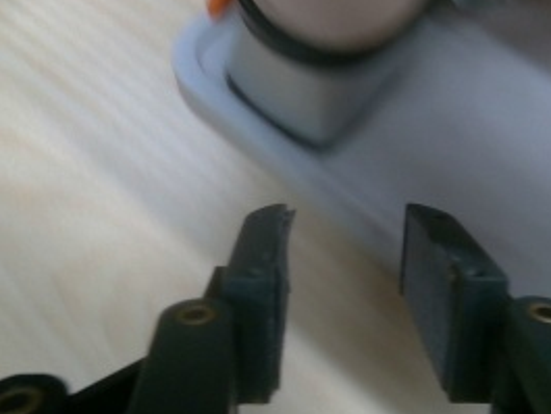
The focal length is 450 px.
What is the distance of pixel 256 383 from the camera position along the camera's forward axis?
77mm

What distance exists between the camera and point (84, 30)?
7.54 inches

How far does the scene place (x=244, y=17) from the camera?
12.6cm

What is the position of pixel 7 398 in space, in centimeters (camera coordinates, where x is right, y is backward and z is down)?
(-3.4, -5.9, 2.4)

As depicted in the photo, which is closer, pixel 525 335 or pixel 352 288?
pixel 525 335

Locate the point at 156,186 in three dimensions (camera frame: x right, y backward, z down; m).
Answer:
(-0.043, -0.169, -0.008)

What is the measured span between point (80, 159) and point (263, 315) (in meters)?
0.12

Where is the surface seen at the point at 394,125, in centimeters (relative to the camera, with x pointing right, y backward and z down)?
(4.5, -16.9, -3.1)

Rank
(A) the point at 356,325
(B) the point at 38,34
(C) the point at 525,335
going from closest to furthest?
(C) the point at 525,335
(A) the point at 356,325
(B) the point at 38,34

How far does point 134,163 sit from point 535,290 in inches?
5.89

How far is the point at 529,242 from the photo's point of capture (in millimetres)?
154

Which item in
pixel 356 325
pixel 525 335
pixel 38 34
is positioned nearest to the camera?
pixel 525 335

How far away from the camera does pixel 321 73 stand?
0.416 feet

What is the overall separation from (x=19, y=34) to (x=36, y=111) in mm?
38

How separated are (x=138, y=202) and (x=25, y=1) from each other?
4.14 inches

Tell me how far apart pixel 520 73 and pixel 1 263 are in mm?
208

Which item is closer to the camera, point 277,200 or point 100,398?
point 100,398

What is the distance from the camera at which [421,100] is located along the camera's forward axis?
0.17m

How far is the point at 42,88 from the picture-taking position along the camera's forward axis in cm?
18.1

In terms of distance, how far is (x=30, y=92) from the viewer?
0.593ft

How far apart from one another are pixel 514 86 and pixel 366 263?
3.79 inches

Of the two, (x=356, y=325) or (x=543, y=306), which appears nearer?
(x=543, y=306)

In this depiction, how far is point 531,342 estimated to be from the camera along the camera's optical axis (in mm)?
61
